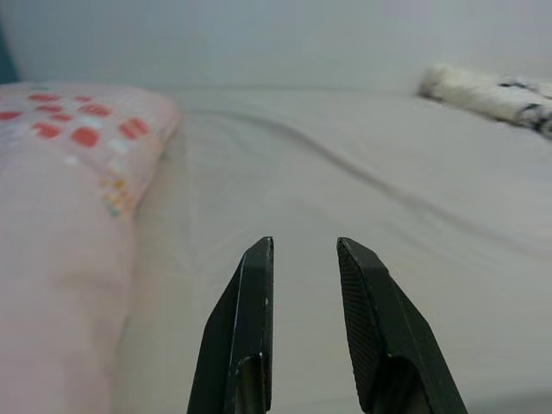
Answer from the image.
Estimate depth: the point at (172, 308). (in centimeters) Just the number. 30.0
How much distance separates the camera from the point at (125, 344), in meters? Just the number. 0.272
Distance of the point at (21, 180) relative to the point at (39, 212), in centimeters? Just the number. 3.9
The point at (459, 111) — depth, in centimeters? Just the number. 81.5
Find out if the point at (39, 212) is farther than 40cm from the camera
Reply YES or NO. NO
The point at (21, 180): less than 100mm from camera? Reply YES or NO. NO
